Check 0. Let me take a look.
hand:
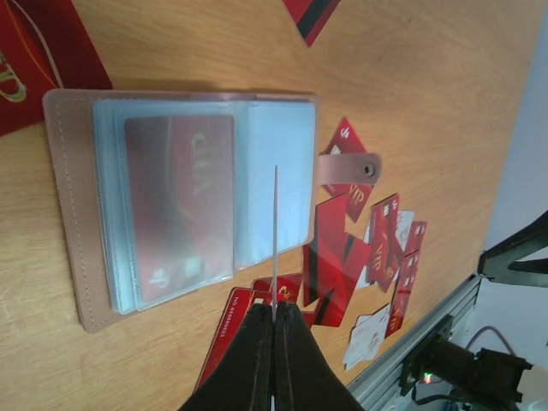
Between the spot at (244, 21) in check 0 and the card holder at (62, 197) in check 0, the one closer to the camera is the card holder at (62, 197) in check 0.
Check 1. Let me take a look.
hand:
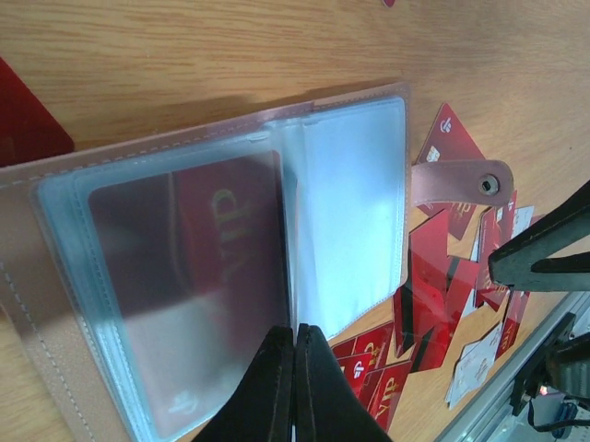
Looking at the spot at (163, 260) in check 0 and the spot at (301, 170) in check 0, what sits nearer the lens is the spot at (163, 260) in check 0.
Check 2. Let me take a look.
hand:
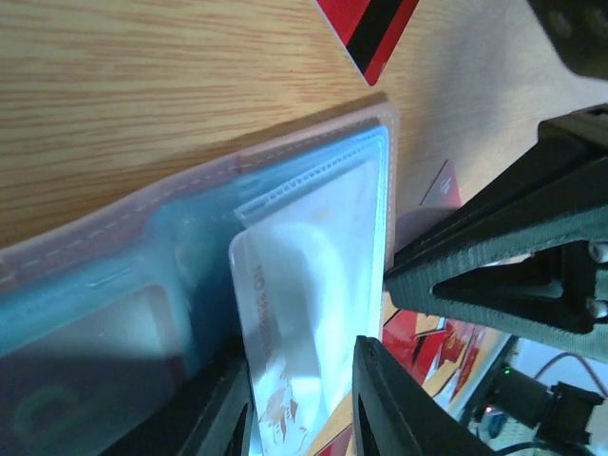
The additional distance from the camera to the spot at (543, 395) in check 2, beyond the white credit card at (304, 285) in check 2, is 38 centimeters.
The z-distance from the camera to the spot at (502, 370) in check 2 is 51 centimeters.
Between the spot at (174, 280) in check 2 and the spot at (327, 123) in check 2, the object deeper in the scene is the spot at (327, 123) in check 2.
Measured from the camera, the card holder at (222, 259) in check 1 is 11 centimeters away.
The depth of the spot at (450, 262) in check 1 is 24 centimeters.
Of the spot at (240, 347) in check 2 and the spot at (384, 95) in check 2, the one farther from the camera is the spot at (384, 95) in check 2.
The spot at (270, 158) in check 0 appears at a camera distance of 19 centimeters.
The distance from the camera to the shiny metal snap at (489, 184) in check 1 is 16 centimeters.
